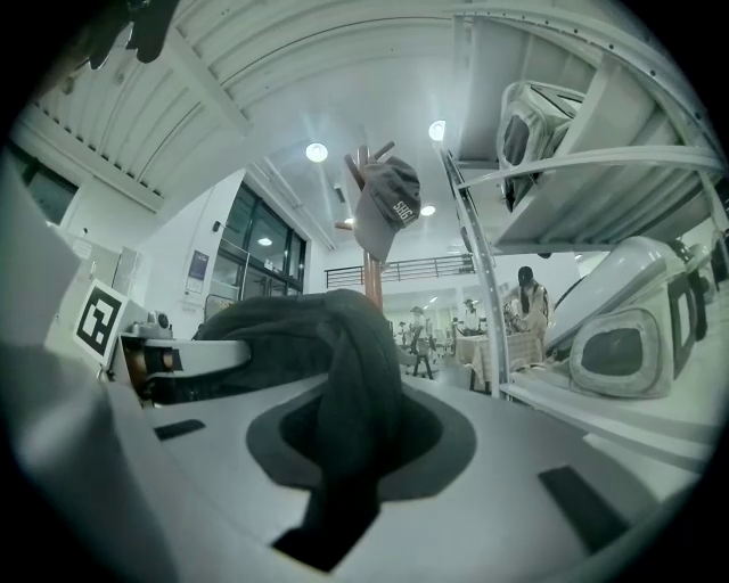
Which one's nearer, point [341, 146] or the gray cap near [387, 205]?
the gray cap near [387, 205]
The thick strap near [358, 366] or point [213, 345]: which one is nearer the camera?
Looks like the thick strap near [358, 366].
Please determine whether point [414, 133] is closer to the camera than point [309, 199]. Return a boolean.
True
